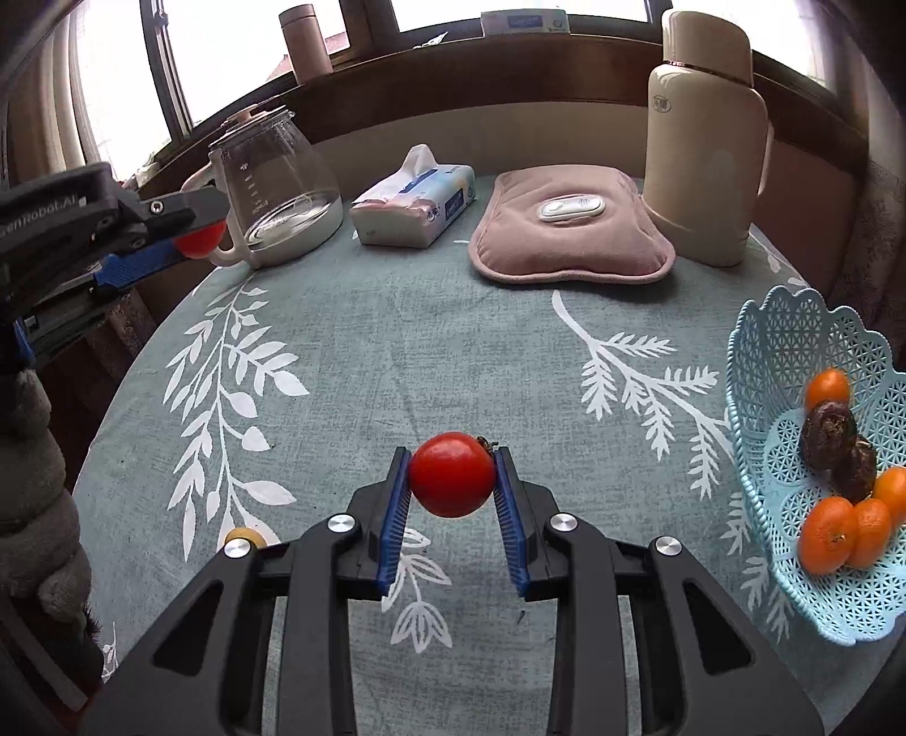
the depth at the tissue pack seen at <410, 205>?
A. 58 mm
B. 305 mm
C. 101 mm
D. 175 mm
B
Measure the width of the red tomato seen at <451, 471> from the image.
A. 28 mm
B. 15 mm
A
Estimate how far from the lens the red tomato seen at <451, 471> is.
A. 62 mm
B. 176 mm
C. 37 mm
D. 104 mm
D
Distance, the tissue pack seen at <410, 205> to the red tomato seen at <451, 471>?
A. 278 mm
B. 562 mm
A
